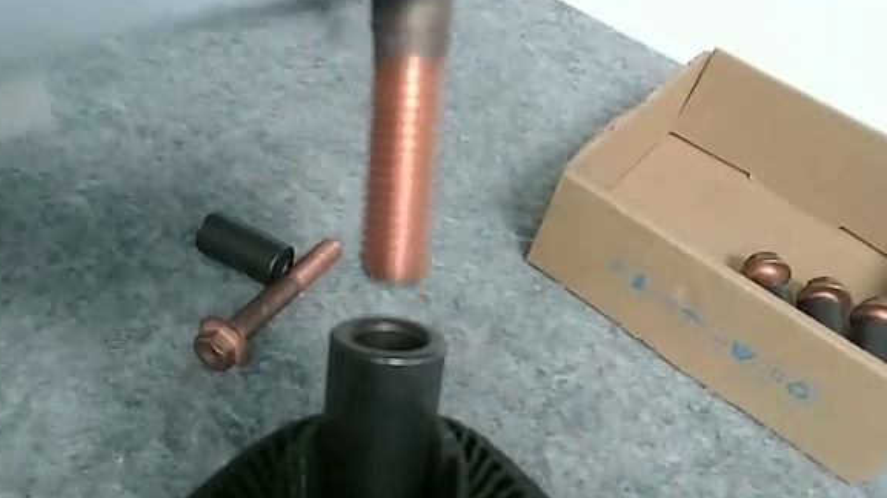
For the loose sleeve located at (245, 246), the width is 18 millimeters.
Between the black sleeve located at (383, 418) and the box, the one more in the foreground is the black sleeve.
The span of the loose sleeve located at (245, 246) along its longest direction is 37 millimeters.
